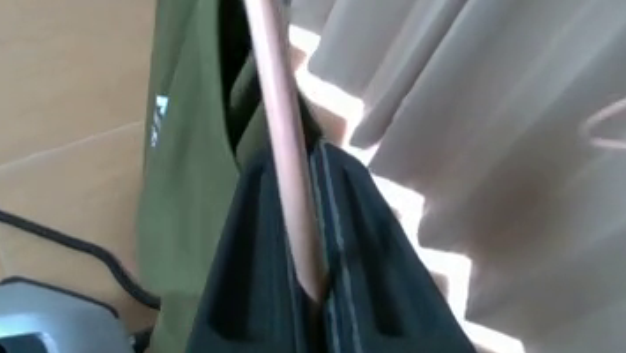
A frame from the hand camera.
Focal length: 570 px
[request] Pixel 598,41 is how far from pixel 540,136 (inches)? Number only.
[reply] 6.4
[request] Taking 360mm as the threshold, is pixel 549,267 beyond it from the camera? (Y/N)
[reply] Y
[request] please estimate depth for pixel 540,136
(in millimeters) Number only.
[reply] 786
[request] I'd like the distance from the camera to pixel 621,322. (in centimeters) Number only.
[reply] 82.7
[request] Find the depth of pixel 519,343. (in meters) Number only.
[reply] 1.039
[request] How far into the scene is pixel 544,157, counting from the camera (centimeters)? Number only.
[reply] 79.9
